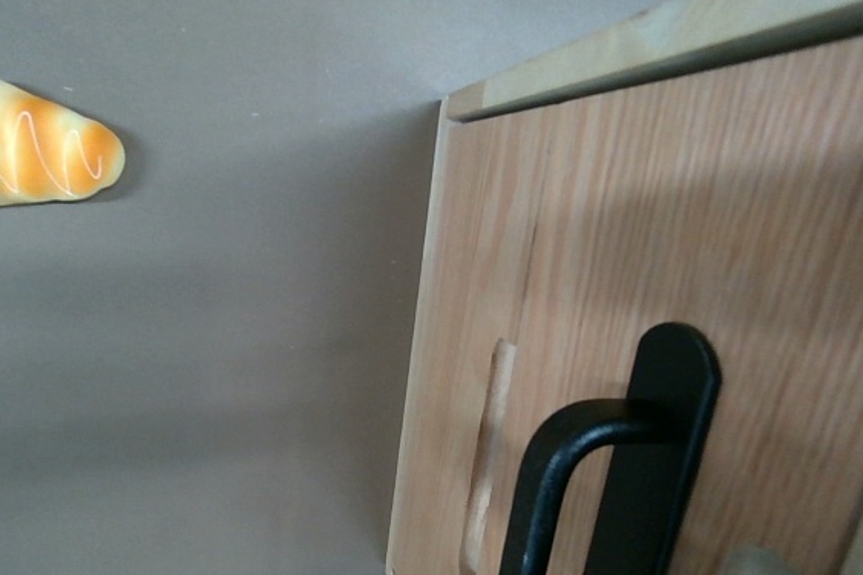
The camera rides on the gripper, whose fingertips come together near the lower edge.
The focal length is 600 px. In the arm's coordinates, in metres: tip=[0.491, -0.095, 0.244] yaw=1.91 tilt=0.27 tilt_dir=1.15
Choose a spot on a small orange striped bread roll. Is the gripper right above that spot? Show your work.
Small orange striped bread roll: at (9, 140)
Going straight down, the gripper lands at: (312, 329)
Error right in the picture ≈ -0.142 m
Error up in the picture ≈ 0.115 m
Picture right, in the arm's axes = (cos(yaw), sin(yaw)) = (cos(1.91), sin(1.91)) = (-0.333, 0.943)
Picture up, in the arm's axes = (-sin(yaw), cos(yaw)) = (-0.943, -0.333)
Move = error right * picture right + error up * picture up = -0.142 * (-0.333, 0.943) + 0.115 * (-0.943, -0.333) = (-0.061, -0.172) m
Target = tip + move = (0.491, -0.095) + (-0.061, -0.172) = (0.430, -0.267) m
Distance to move = sqrt((-0.061)^2 + (-0.172)^2) = 0.182 m
Lined up (within 0.02 m)? 0.182 >= 0.02, so no
